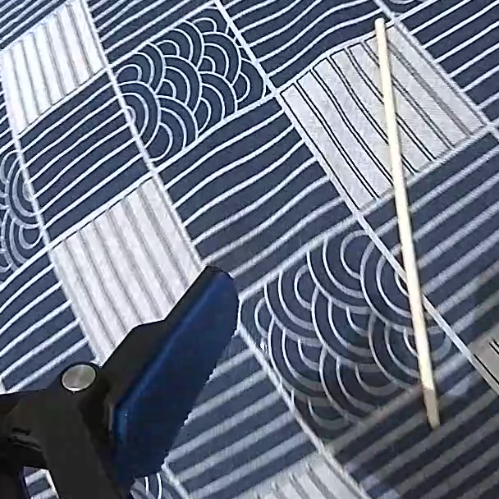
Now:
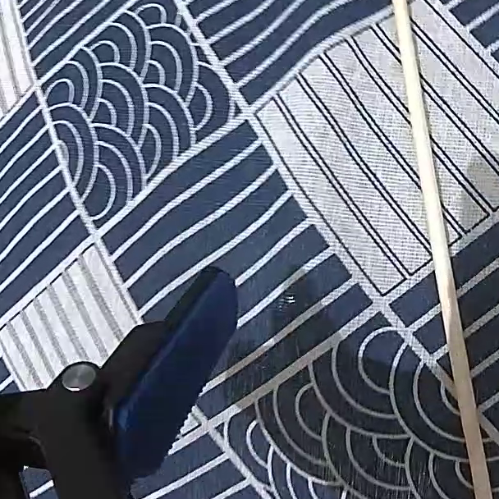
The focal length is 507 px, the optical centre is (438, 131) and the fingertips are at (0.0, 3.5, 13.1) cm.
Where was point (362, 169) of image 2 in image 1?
[350, 130]
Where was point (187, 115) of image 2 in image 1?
[232, 92]
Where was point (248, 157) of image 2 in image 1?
[274, 120]
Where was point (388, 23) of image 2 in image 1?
[372, 41]
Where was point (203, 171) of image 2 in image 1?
[242, 128]
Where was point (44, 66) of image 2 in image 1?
[115, 55]
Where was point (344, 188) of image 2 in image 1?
[338, 141]
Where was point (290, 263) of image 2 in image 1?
[299, 186]
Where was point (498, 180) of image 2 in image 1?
[439, 140]
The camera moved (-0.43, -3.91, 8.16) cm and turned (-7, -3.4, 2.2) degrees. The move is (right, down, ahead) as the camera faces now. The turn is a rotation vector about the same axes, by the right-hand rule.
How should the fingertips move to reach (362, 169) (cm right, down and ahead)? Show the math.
In image 1: (350, 130)
Lens distortion: small
With the camera's turn undone = (350, 130) rotated by (7, 3.4, -2.2) degrees = (379, 71)
Parallax in y = 71 − 169 = -98 px
Pixels from centre = 71 − 131 = -60 px
Depth = (focal length × move down − pixels from centre × move ahead) ÷ parallax = (507 × (-3.91) − (-60) × 8.16) ÷ (-98) = (-1982.37 − (-489.6)) ÷ (-98) = -1492.77 ÷ (-98) = 15.2 cm
Right of the camera = (x − centre x) × depth ÷ focal length = (362 − 438) × 15.2 ÷ 507 = -2.3 cm
Down from the camera = (y − centre y) × depth ÷ focal length = (169 − 131) × 15.2 ÷ 507 = 1.1 cm
Offset = (right, down, depth) − fingertips = (-2.3, 1.1, 15.2) − (0.0, 3.5, 13.1) = (-2.3, -2.4, 2.1) cm
Would closing now pinch that exact spot? no
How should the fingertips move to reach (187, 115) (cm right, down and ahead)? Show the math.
In image 1: (232, 92)
Lens distortion: large, but it has little effect on this depth
With the camera's turn undone = (232, 92) rotated by (7, 3.4, -2.2) degrees = (261, 38)
Parallax in y = 38 − 115 = -77 px
Pixels from centre = 38 − 131 = -93 px
Depth = (focal length × move down − pixels from centre × move ahead) ÷ parallax = (507 × (-3.91) − (-93) × 8.16) ÷ (-77) = (-1982.37 − (-758.88)) ÷ (-77) = -1223.49 ÷ (-77) = 15.9 cm
Right of the camera ≈ -8.7 cm
Down from the camera ≈ -0.5 cm
Offset = (right, down, depth) − fingertips = (-8.7, -0.5, 15.9) − (0.0, 3.5, 13.1) = (-8.7, -4.0, 2.8) cm
Would closing now pinch that exact spot? no
